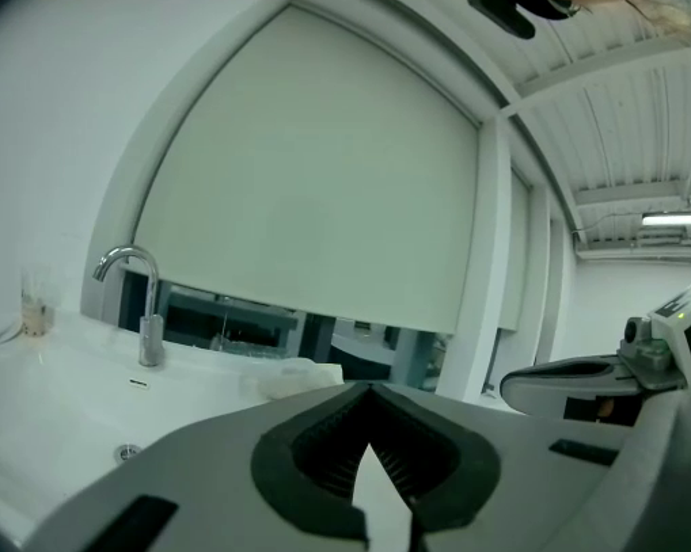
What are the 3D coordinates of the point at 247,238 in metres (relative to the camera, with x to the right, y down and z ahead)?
(-0.333, -0.130, 0.667)

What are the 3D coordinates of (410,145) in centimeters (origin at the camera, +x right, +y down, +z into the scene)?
(32.9, -69.0, 94.4)

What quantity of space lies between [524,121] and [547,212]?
3.126ft

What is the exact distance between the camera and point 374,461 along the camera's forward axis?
10.58 inches

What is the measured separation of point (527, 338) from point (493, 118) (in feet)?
6.357

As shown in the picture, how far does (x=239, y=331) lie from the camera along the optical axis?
1.158m

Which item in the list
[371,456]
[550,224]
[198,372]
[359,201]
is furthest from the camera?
[550,224]

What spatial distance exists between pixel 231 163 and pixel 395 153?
0.725 meters

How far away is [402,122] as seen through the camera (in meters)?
0.922

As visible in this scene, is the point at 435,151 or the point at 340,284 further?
the point at 435,151

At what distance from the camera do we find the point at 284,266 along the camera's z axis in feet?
2.358

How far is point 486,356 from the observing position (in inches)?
40.09

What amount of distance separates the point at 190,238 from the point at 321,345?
0.622 m

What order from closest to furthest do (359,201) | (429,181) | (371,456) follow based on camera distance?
(371,456), (359,201), (429,181)

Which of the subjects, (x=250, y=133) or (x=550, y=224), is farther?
(x=550, y=224)

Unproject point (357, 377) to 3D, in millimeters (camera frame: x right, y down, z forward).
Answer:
(82, 757, 1419)

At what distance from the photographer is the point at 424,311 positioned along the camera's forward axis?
994mm

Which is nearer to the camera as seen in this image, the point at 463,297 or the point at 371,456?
the point at 371,456

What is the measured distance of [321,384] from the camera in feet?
1.422

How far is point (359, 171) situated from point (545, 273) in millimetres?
1956

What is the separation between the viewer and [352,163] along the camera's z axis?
814mm

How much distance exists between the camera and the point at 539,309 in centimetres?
140.2

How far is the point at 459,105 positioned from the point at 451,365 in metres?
1.831
